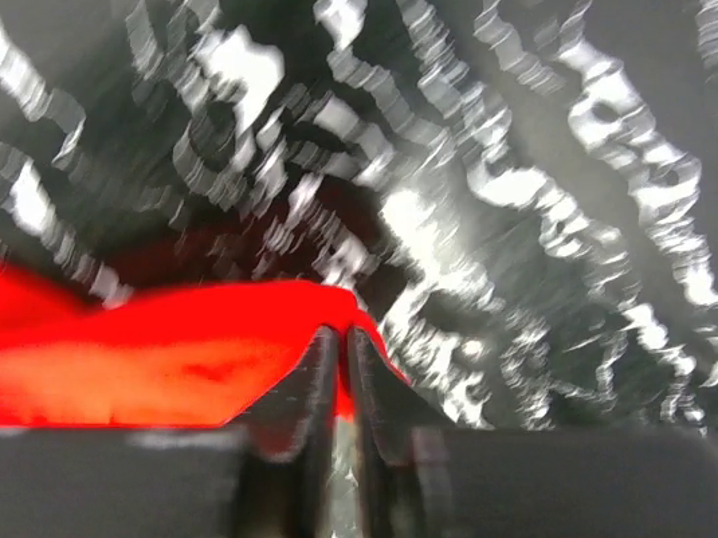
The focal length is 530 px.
Compared with the jaws, the red cloth at pixel (x=3, y=337) is off to the left.
Looking down the gripper's axis, the fingertips are behind the red cloth at pixel (x=3, y=337) by 7 cm.
